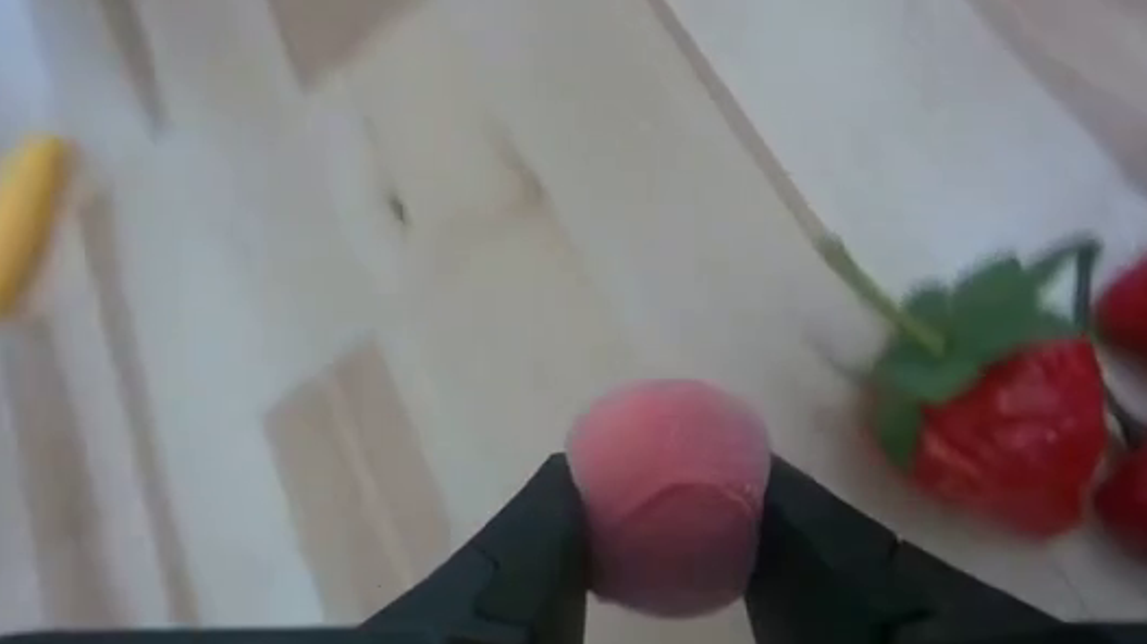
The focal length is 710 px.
From this photo, how wide is the small pink round fruit located at (671, 494)?
(a) 2.3 centimetres
(b) 4.5 centimetres
(c) 17.8 centimetres
(d) 9.0 centimetres
(a)
Tell me the distance between the camera and the small pink round fruit located at (671, 494).
(a) 15.3 centimetres
(b) 8.6 centimetres
(b)
